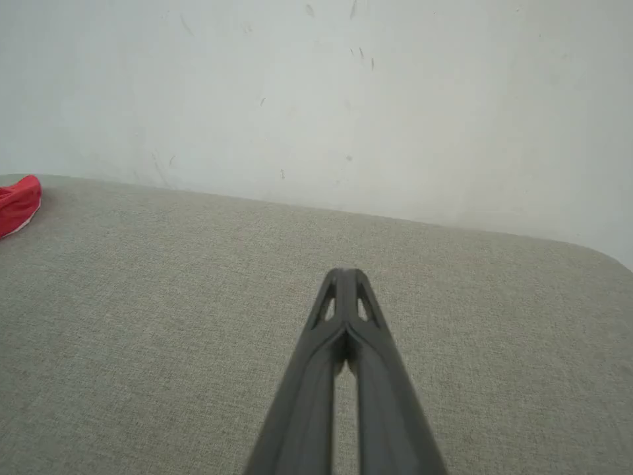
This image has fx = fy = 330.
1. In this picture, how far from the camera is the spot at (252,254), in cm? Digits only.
37.0
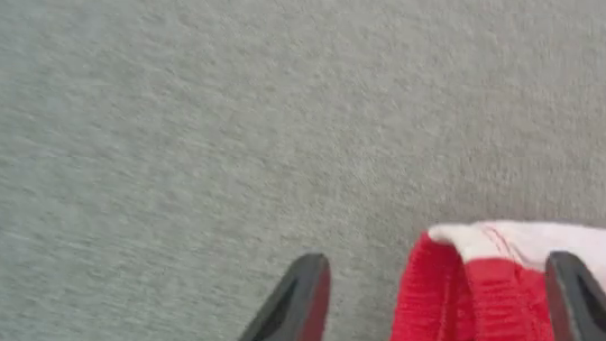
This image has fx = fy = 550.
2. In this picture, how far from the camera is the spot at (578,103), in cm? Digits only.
23.0
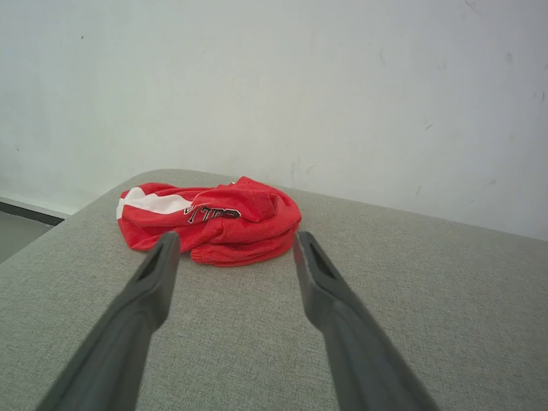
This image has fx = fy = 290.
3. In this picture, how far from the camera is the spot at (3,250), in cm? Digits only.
86.3
